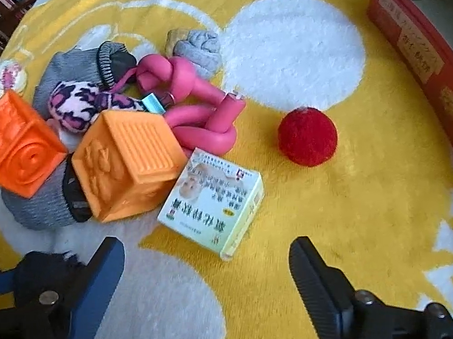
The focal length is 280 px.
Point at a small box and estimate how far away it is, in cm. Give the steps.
Pixel: (212, 205)
Opposite edges: (192, 240), (234, 164)
Size in pixels = √((234 - 192)² + (240 - 164)²) = 87 px
Physical size ≈ 4.8 cm
Distance from the camera = focal length × physical size / size in pixels = 280 × 4.8 / 87 = 15.4 cm
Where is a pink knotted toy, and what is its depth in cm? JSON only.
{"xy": [204, 127], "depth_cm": 20.5}
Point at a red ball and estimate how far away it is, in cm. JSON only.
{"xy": [307, 135], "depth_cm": 16.3}
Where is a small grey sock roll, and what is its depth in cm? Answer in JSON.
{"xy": [101, 65], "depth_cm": 21.1}
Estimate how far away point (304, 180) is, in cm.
18.9
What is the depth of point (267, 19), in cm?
24.7
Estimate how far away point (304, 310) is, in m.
0.159
